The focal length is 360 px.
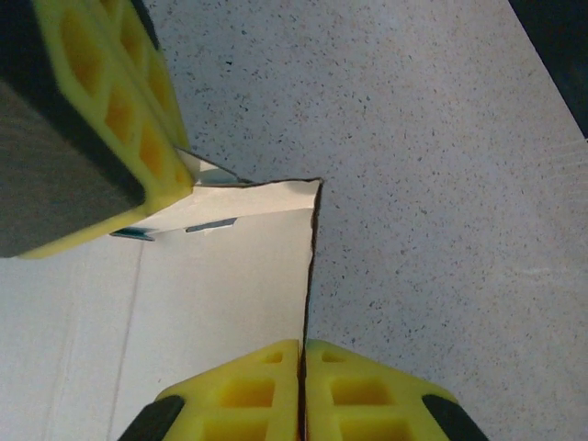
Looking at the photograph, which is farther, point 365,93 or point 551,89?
point 551,89

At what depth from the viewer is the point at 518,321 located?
37.4 cm

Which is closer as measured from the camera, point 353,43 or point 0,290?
point 0,290

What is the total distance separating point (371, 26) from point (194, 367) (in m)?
0.294

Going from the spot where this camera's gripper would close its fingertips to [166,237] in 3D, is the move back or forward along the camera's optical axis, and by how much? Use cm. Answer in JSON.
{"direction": "forward", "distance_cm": 11.9}

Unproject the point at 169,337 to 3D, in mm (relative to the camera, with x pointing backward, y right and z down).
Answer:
(-209, -74, 66)

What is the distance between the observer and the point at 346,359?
3.04 inches

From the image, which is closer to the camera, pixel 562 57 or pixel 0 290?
pixel 0 290

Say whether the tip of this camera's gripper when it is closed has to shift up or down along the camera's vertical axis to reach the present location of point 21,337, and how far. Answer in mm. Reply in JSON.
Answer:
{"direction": "down", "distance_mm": 21}

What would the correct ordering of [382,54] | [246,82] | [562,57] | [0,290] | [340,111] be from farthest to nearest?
[562,57] > [382,54] > [340,111] > [246,82] > [0,290]

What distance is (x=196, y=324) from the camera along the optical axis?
217 millimetres

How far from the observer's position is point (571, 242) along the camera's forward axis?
0.435 m

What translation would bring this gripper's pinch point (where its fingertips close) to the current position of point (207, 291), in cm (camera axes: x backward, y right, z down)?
(-12.9, -5.6, 0.7)

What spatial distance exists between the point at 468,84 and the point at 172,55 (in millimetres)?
287

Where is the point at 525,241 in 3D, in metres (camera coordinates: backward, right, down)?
(-0.389, 0.252, 0.019)

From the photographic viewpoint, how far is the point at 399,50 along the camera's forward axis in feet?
1.032

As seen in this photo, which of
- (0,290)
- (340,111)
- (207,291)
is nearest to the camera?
(0,290)

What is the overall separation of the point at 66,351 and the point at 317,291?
15.4 cm

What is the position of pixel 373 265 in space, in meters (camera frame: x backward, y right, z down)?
(-0.285, 0.062, 0.033)

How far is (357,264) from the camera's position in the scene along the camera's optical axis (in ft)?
0.910

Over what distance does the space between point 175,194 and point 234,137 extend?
0.161 meters

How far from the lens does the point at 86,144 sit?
0.050m

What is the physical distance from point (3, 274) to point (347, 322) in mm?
212

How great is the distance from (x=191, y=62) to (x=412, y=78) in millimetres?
196

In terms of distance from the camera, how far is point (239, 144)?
0.237m

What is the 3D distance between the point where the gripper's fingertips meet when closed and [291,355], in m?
0.015

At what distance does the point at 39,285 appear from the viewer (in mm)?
180
